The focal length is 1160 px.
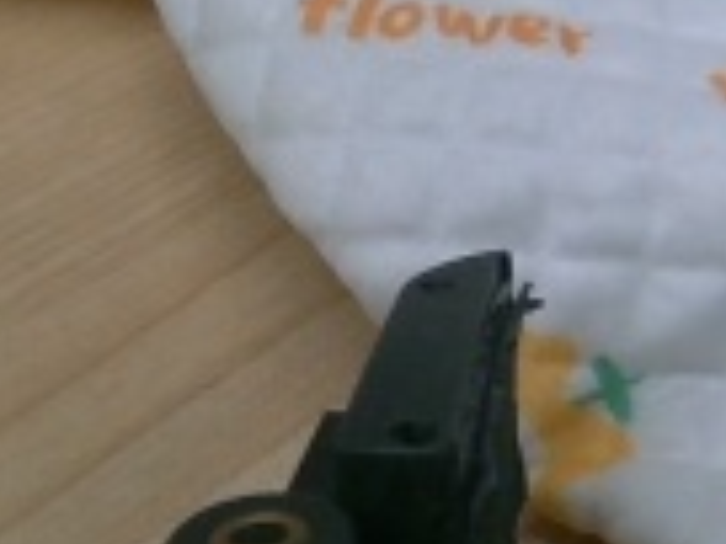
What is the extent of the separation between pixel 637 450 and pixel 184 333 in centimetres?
5.5

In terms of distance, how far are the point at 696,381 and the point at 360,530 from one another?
5.6 cm

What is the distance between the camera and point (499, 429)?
0.279 feet

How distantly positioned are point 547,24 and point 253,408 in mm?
54

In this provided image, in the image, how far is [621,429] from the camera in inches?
4.52

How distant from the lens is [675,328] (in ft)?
0.381

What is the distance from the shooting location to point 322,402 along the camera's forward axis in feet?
0.429

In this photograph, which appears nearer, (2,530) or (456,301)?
(456,301)

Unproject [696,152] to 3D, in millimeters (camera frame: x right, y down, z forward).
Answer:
(36, -13, 120)

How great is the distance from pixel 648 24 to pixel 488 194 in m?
0.031

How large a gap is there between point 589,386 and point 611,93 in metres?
0.032

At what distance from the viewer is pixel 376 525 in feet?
0.237

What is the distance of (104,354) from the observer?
13.8 cm

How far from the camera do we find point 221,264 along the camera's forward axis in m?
0.141

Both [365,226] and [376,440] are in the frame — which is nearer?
[376,440]

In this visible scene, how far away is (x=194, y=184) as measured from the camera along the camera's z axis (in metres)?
0.148

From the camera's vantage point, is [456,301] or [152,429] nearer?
[456,301]

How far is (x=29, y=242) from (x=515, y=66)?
0.205 ft

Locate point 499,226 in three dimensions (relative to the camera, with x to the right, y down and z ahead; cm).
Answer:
(1.4, -0.5, 11.9)

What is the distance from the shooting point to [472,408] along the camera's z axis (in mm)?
78

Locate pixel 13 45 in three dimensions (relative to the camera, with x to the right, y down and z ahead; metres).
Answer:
(-0.045, -0.030, 0.163)
